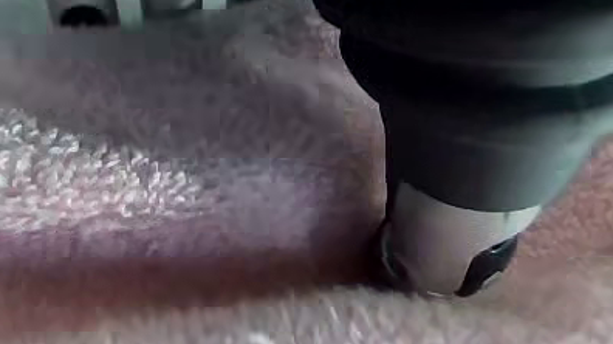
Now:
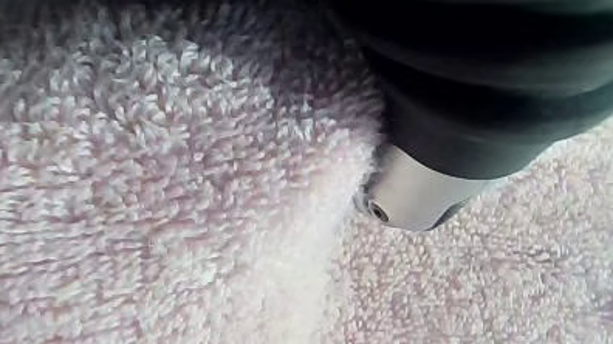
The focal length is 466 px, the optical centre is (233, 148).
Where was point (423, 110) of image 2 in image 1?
on the gripper
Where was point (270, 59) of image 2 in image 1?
moved
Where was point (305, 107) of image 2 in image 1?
moved
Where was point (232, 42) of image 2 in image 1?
moved
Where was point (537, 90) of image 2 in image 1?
on the gripper
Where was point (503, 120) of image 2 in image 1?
on the gripper
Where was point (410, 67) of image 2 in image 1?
on the gripper
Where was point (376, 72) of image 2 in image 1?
on the gripper
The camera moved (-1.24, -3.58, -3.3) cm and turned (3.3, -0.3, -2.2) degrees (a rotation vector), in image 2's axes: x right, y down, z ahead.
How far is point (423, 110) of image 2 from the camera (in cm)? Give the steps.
Match in image 1: it moves with the camera, so can't triangulate
Estimated depth ≈ 7.2 cm
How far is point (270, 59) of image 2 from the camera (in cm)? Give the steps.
Match in image 1: it moved, so can't triangulate
Estimated depth ≈ 7.8 cm
